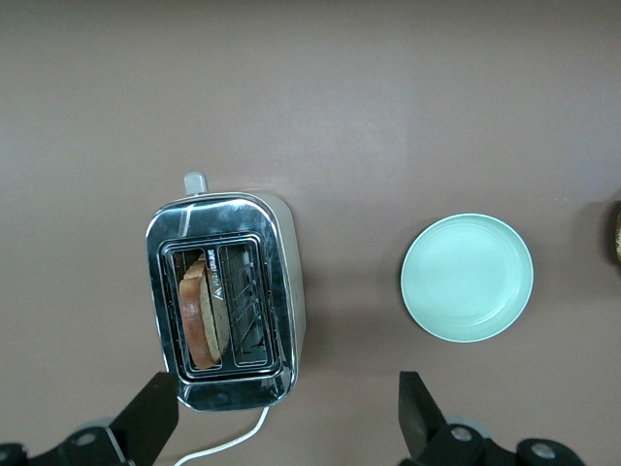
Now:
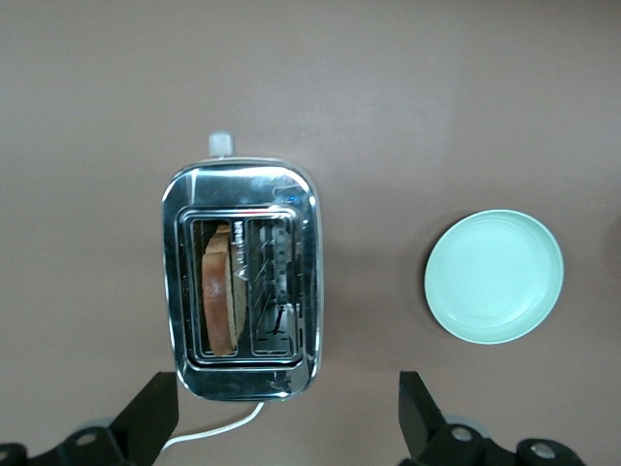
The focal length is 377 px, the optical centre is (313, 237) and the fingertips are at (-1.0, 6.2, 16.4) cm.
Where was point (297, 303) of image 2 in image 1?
[270, 316]
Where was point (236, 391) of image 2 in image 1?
[224, 401]
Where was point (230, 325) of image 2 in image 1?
[209, 340]
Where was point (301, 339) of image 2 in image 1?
[277, 349]
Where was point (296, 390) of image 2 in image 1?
[278, 396]
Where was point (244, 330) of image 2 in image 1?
[228, 345]
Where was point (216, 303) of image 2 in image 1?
[193, 321]
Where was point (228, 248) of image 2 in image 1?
[204, 273]
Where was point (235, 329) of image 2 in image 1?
[218, 344]
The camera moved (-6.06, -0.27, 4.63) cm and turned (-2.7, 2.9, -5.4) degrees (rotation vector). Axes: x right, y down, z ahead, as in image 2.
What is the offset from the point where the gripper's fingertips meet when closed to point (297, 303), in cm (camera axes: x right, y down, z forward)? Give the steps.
In image 1: (270, 316)
Lens distortion: small
Without the rotation = (270, 316) rotated by (2.7, -2.9, 5.4) degrees = (245, 293)
Shift in x = 245 − 297 = -52 px
Pixels from centre = 245 − 313 = -68 px
Depth = (focal length × move right − pixels from centre × move ahead) / shift = (377 × (-6.06) − (-68) × 4.63) / (-52) = (-2284.62 − (-314.84)) / (-52) = -1969.78 / (-52) = 37.9 cm
Right of the camera = (x − centre x) × depth / focal length = (297 − 313) × 37.9 / 377 = -1.6 cm
Down from the camera = (y − centre y) × depth / focal length = (303 − 237) × 37.9 / 377 = 6.6 cm
Offset = (right, down, depth) − fingertips = (-1.6, 6.6, 37.9) − (-1.0, 6.2, 16.4) = (-0.6, 0.4, 21.5) cm
Would closing now pinch that exact spot? no
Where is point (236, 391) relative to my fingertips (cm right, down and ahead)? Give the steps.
In image 1: (224, 401)
Lens distortion: small
Without the rotation = (224, 401) rotated by (2.7, -2.9, 5.4) degrees = (191, 373)
Shift in x = 191 − 236 = -45 px
Pixels from centre = 191 − 313 = -122 px
Depth = (focal length × move right − pixels from centre × move ahead) / shift = (377 × (-6.06) − (-122) × 4.63) / (-45) = (-2284.62 − (-564.86)) / (-45) = -1719.76 / (-45) = 38.2 cm
Right of the camera = (x − centre x) × depth / focal length = (236 − 313) × 38.2 / 377 = -7.8 cm
Down from the camera = (y − centre y) × depth / focal length = (391 − 237) × 38.2 / 377 = 15.6 cm
Offset = (right, down, depth) − fingertips = (-7.8, 15.6, 38.2) − (-1.0, 6.2, 16.4) = (-6.8, 9.4, 21.8) cm
Would closing now pinch that exact spot? no
